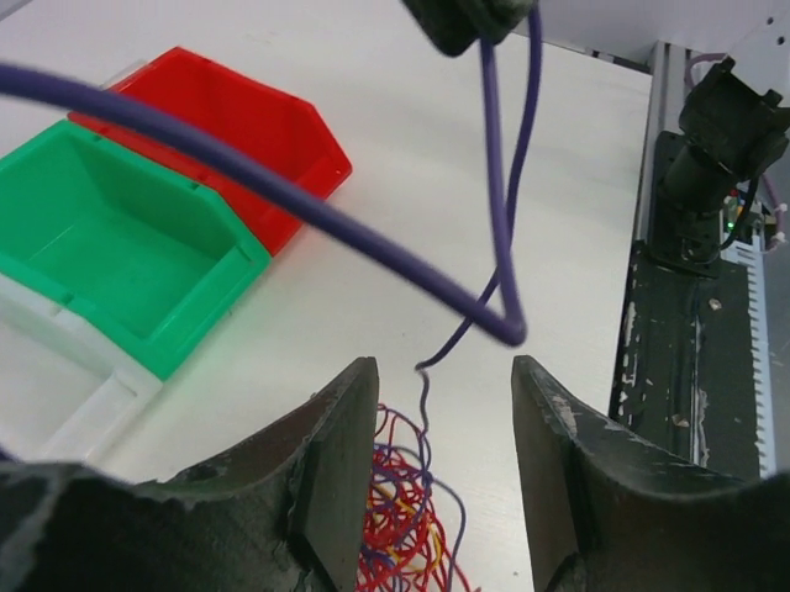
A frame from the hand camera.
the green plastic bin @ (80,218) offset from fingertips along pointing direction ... 0.247 m
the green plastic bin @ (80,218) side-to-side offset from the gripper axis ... 0.300 m to the left
